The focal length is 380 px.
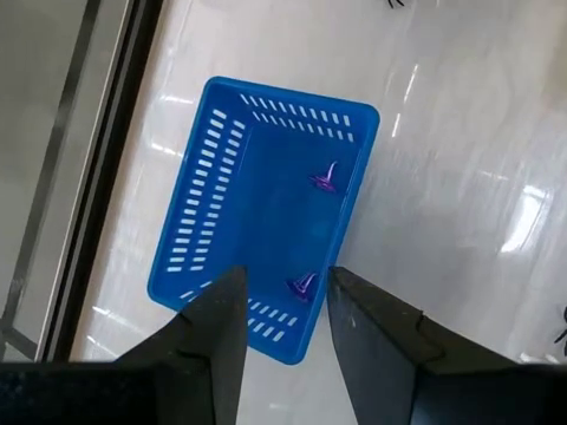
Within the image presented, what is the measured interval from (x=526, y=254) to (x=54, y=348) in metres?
0.382

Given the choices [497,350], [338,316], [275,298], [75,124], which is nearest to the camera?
[338,316]

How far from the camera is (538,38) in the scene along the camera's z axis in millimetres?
242

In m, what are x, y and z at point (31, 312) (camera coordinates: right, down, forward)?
(-1.022, 0.404, 1.459)

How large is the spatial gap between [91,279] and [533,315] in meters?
0.341

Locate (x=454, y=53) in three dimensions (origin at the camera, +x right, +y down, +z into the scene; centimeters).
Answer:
(10.9, -10.2, 25.5)

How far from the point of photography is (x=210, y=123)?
25.6cm

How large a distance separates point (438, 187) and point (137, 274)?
0.812ft

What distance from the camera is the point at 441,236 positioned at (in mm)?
252

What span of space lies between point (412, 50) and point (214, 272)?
21.2 centimetres

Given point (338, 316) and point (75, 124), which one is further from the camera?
point (75, 124)

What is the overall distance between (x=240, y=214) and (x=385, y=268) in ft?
0.367

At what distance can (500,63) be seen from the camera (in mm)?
247

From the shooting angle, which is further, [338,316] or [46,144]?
[46,144]

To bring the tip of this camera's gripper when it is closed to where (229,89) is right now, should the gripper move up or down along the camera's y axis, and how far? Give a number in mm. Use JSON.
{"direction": "up", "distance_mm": 100}

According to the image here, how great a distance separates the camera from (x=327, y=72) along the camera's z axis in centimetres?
28.0

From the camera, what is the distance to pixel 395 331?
0.070 m

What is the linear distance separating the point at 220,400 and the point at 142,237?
0.932ft

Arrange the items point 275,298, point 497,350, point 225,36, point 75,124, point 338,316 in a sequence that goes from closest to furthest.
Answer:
1. point 338,316
2. point 497,350
3. point 275,298
4. point 225,36
5. point 75,124

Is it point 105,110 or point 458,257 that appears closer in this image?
point 458,257

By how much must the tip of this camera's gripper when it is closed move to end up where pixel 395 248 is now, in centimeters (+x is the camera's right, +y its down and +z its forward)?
(7.2, 0.4, 15.0)

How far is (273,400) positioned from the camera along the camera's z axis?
0.919ft

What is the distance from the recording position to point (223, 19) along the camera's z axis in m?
0.310

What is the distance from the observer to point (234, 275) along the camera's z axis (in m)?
0.098

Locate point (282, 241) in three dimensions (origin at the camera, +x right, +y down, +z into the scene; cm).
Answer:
(-0.1, 2.1, 28.1)

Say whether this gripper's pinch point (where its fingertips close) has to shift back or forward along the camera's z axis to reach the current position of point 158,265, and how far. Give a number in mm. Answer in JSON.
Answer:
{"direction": "forward", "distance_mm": 141}

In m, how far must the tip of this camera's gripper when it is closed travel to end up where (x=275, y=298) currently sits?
0.175
